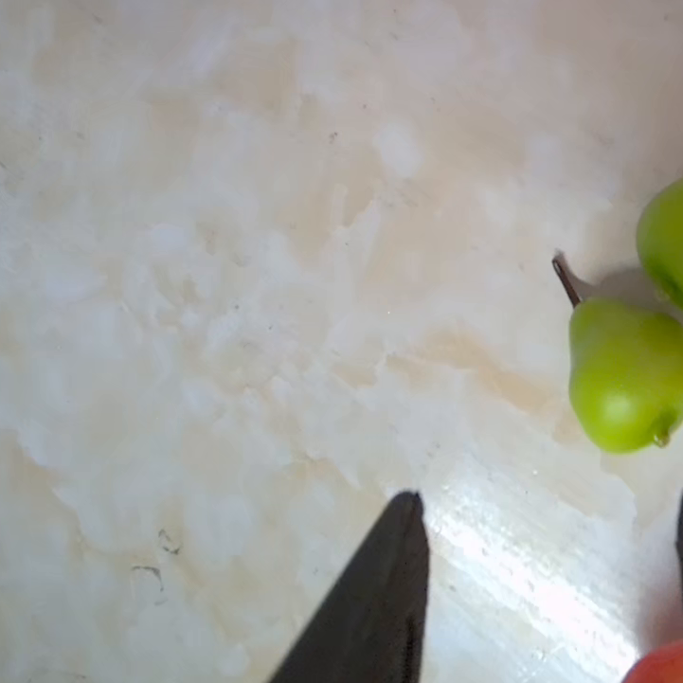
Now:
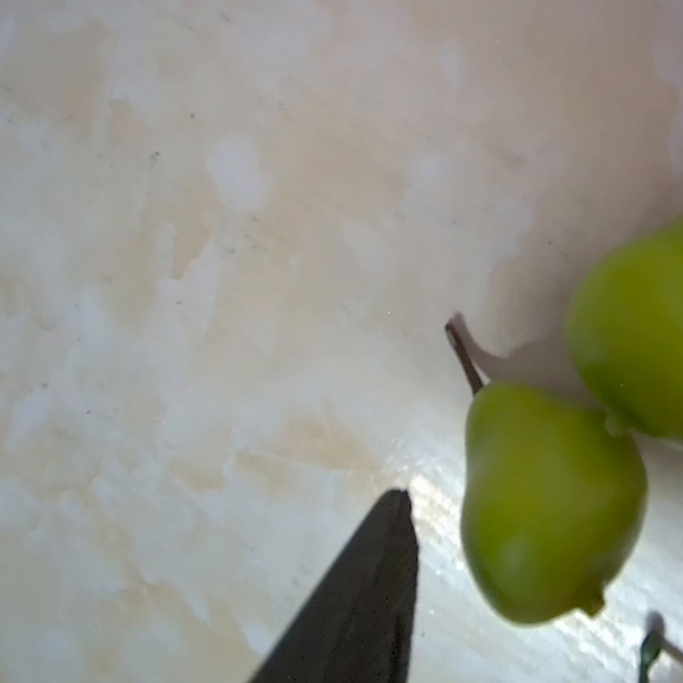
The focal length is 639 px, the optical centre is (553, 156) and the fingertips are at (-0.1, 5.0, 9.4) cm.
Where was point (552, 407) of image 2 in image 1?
[631, 311]
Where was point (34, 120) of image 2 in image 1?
[240, 108]
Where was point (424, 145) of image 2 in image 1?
[541, 129]
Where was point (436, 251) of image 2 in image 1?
[546, 206]
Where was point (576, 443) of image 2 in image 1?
[648, 333]
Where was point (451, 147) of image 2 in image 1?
[560, 131]
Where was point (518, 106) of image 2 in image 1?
[611, 103]
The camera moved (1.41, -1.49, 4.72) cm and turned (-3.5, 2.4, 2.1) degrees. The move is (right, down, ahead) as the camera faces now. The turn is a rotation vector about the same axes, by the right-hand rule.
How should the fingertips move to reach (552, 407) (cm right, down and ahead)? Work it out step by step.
Same point in image 1: (631, 311)
Lens distortion: small
Without the rotation = (631, 311) rotated by (3.5, -2.4, -2.1) degrees = (608, 267)
Parallax in y = 267 - 407 = -140 px
Pixels from centre = 267 - 156 = 111 px
Depth = (focal length * move down - pixels from centre * move ahead) / parallax = (639 * (-1.49) - 111 * 4.72) / (-140) = (-952.11 - 523.92) / (-140) = -1476.03 / (-140) = 10.5 cm
Right of the camera: about 0.0 cm
Down from the camera: about 3.9 cm
Offset = (right, down, depth) - fingertips = (0.0, 3.9, 10.5) - (-0.1, 5.0, 9.4) = (0.1, -1.1, 1.1) cm
If I closed now, would that point be between the fingertips? no
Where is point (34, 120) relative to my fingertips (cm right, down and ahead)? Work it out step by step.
Same point in image 1: (240, 108)
Lens distortion: small
Without the rotation = (240, 108) rotated by (3.5, -2.4, -2.1) degrees = (202, 79)
Parallax in x = 202 - 34 = 168 px
Pixels from centre = 202 - 553 = -351 px
Depth = (focal length * move right - pixels from centre * move ahead) / parallax = (639 * 1.41 - (-351) * 4.72) / 168 = (900.99 - (-1656.72)) / 168 = 2557.71 / 168 = 15.2 cm
Right of the camera = (x - centre x) * depth / focal length = (34 - 553) * 15.2 / 639 = -12.3 cm
Down from the camera = (y - centre y) * depth / focal length = (120 - 156) * 15.2 / 639 = -0.9 cm
Offset = (right, down, depth) - fingertips = (-12.3, -0.9, 15.2) - (-0.1, 5.0, 9.4) = (-12.2, -5.9, 5.8) cm
If I closed now, would that point be between the fingertips? no
